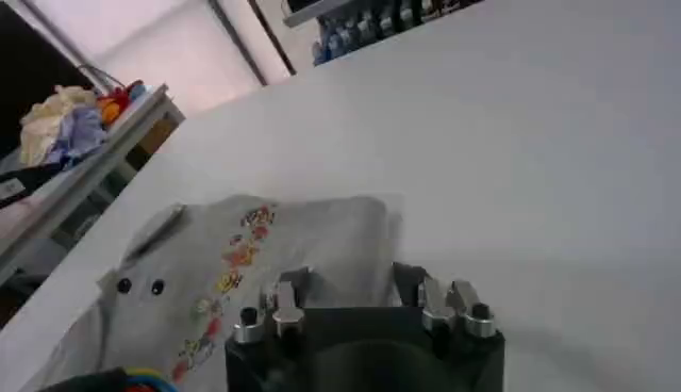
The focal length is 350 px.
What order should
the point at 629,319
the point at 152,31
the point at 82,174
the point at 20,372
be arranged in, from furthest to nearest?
the point at 152,31 → the point at 82,174 → the point at 20,372 → the point at 629,319

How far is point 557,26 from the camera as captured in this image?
0.340 metres

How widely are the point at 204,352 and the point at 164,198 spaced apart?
12.62 inches

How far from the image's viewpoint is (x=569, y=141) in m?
0.242

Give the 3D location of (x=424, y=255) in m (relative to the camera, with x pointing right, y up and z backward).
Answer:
(0.053, -0.035, -0.234)

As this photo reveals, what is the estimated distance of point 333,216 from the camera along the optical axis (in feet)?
0.888

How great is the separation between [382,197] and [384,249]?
55 millimetres

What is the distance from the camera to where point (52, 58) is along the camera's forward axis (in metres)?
1.185

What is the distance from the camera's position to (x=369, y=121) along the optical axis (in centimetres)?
37.9

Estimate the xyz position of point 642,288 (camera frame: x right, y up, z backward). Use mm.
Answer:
(141, -41, -165)

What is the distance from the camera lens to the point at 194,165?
526 millimetres

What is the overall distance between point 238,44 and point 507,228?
2.180 metres

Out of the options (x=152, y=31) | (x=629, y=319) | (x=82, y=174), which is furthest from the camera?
(x=152, y=31)

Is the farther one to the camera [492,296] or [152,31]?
[152,31]

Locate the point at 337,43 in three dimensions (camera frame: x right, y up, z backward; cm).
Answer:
(-2.6, 59.7, -131.7)

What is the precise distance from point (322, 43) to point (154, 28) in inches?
54.59

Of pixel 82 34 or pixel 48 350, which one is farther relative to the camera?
pixel 82 34

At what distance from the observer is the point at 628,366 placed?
0.149 m

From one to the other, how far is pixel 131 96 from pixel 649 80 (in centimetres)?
139.3

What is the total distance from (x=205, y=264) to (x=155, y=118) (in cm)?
103.6

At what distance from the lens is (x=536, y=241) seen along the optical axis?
20.5 cm

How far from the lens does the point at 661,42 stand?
0.265 meters

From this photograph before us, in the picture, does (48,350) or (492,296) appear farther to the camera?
(48,350)
